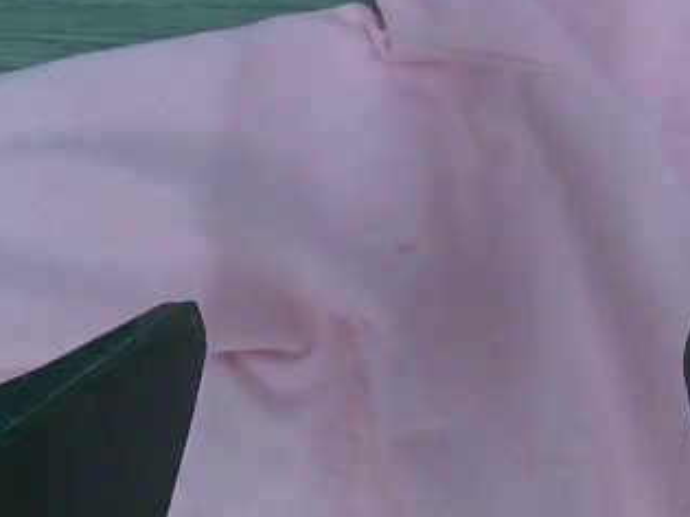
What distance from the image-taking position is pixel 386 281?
242 millimetres

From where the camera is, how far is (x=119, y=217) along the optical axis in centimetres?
25.2

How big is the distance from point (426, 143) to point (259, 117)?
0.049 meters

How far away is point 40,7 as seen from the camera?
26.6 centimetres

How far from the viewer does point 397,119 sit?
0.248 meters

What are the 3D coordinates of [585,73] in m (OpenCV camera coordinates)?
(0.069, -0.053, 0.239)

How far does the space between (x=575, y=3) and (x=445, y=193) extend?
0.068 metres

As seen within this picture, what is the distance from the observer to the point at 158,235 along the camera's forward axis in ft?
0.821

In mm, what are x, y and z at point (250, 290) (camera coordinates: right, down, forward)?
(-26, 9, 245)

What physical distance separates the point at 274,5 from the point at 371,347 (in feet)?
0.345

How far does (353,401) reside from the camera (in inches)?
9.42

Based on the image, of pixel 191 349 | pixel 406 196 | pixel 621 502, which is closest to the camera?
pixel 191 349

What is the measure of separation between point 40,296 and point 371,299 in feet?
0.306

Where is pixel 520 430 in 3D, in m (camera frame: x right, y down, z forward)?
(0.048, 0.047, 0.232)

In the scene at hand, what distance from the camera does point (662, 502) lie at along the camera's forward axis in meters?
0.222

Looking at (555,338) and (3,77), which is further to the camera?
(3,77)

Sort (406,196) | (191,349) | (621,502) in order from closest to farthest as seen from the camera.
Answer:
(191,349), (621,502), (406,196)

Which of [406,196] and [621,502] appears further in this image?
[406,196]

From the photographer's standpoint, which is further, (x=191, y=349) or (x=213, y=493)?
(x=213, y=493)

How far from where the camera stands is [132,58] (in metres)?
0.259

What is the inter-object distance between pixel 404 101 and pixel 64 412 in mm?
164

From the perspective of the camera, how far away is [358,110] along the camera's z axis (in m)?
0.249

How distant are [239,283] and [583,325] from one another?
96 mm
